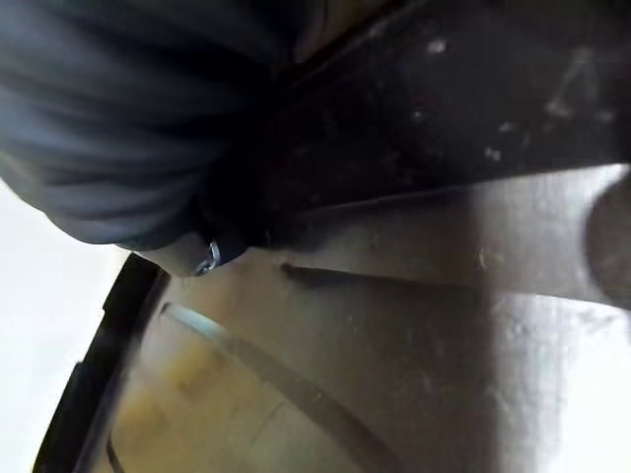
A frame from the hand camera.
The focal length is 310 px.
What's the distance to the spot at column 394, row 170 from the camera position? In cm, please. The distance between the lens and the spot at column 394, row 170 is 8 centimeters.
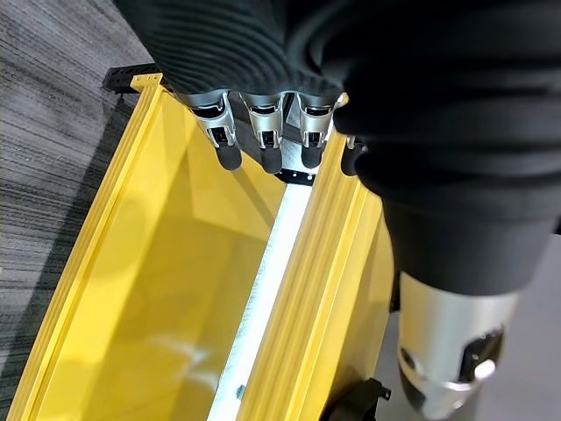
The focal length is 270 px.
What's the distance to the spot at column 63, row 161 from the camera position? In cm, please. The distance between the lens and the spot at column 63, row 161 is 46 centimeters.
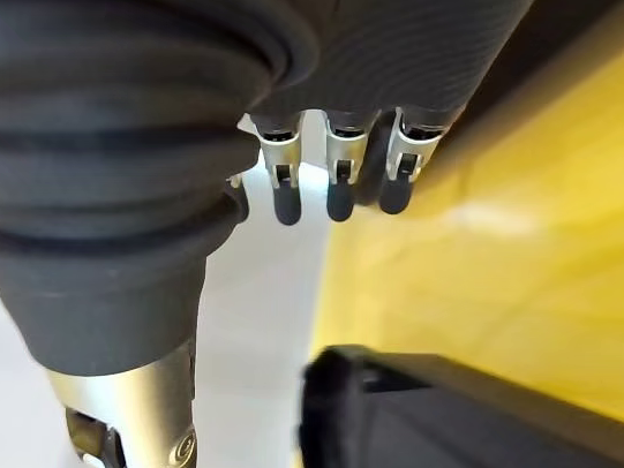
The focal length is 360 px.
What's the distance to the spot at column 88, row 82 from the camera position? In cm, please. The distance between the lens and the spot at column 88, row 82 is 5 centimeters.
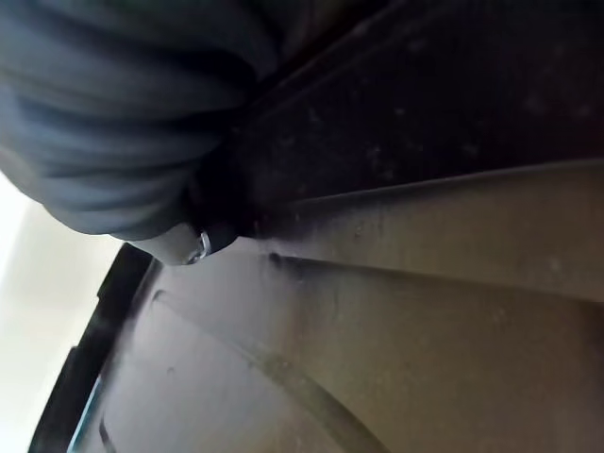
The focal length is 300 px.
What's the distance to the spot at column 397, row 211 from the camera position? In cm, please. The distance between the lens and the spot at column 397, row 211 is 7 centimeters.
